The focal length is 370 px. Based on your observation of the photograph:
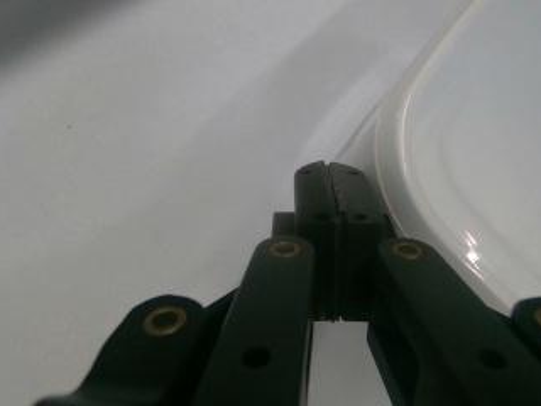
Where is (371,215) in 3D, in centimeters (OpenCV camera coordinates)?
(2.4, 0.3, 8.4)

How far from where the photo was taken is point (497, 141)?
160 millimetres

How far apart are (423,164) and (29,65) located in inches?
5.75

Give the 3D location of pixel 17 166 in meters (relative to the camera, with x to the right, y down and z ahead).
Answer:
(-0.078, -0.011, 0.121)

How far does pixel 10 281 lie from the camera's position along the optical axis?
0.372ft

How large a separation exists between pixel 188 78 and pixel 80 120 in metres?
0.040

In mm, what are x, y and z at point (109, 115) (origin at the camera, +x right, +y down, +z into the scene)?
(-55, -30, 130)

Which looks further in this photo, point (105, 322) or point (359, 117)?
point (359, 117)

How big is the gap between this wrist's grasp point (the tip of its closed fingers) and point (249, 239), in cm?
3.7

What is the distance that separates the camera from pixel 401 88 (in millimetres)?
159

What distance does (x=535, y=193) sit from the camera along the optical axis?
157 millimetres

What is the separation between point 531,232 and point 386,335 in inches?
4.83

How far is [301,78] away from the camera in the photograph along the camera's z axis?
5.96 inches

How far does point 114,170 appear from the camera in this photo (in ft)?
0.416

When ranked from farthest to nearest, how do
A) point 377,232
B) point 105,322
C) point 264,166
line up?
1. point 264,166
2. point 105,322
3. point 377,232

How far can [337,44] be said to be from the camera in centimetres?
15.9

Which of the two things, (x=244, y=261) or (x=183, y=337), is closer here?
(x=183, y=337)

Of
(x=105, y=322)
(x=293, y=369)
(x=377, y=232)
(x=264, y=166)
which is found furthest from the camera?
(x=264, y=166)

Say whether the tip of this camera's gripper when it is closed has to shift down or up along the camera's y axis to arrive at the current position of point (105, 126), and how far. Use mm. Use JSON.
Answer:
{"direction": "up", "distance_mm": 22}

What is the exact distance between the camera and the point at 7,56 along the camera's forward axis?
12.7cm

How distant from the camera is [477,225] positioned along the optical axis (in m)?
0.145

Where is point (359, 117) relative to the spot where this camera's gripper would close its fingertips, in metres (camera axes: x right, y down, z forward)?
(0.024, -0.032, 0.046)

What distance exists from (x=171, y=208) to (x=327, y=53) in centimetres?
9.3

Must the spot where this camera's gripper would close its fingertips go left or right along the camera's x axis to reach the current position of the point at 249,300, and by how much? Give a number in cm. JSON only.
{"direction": "left", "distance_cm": 1.7}

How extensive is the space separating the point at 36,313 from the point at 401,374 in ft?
0.341
